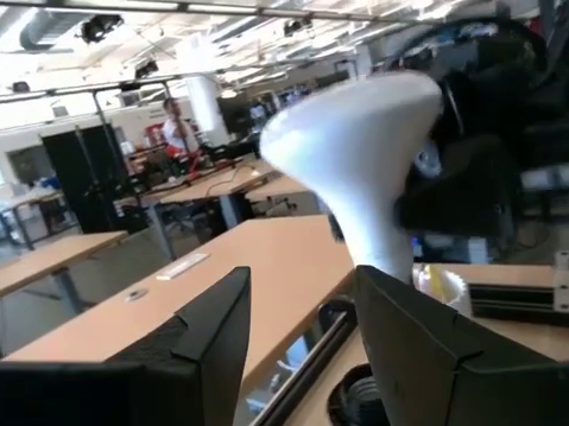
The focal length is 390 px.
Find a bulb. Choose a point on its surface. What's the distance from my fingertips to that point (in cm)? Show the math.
Where the fingertips would meet: at (308, 283), depth ≈ 11.0 cm
Bulb: at (343, 140), depth ≈ 18.1 cm
Ahead = object depth - fingertip depth = 18.1 - 11.0 = 7.1 cm
Right of the fingertips ≈ 2.3 cm
Down from the fingertips ≈ -5.5 cm
Distance = √(ahead² + right² + down²) = √(7.1² + 2.3² + (-5.5)²) = 9.3 cm
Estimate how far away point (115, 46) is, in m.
5.292
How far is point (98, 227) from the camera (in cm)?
374.5
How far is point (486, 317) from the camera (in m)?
0.579
